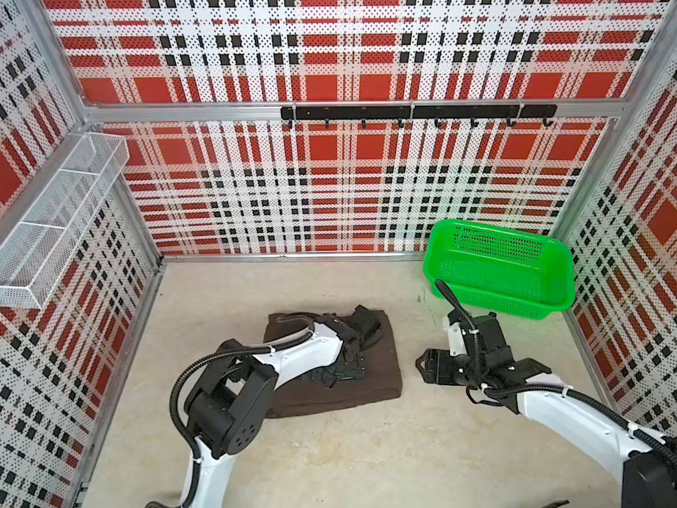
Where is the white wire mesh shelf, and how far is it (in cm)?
(25, 270), 70.2 cm
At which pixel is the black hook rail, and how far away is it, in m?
(362, 113), 0.908 m
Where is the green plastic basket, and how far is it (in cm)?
(518, 271), 119.5 cm
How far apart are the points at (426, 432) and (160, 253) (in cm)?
94.1
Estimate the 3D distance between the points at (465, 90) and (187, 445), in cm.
88.6
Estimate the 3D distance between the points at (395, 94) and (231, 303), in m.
0.662
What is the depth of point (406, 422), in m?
0.917
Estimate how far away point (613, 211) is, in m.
0.998
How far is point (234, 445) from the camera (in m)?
0.543
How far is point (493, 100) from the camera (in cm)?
92.8
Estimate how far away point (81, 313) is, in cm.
93.7
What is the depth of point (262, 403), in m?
0.543
